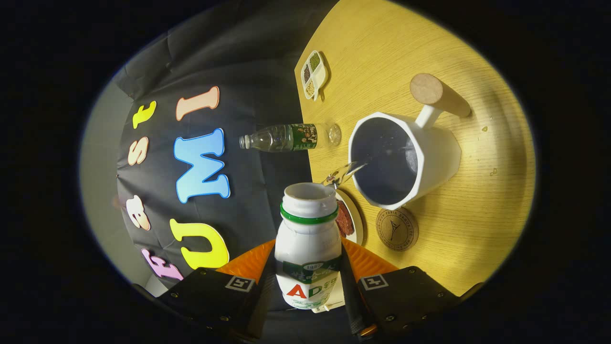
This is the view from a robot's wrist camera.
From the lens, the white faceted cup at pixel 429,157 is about 8.2 cm away.
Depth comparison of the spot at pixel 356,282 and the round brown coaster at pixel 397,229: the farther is the round brown coaster at pixel 397,229.
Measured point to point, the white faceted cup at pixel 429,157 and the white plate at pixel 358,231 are 25.6 cm apart.
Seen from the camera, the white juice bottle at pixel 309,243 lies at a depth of 9.9 cm.
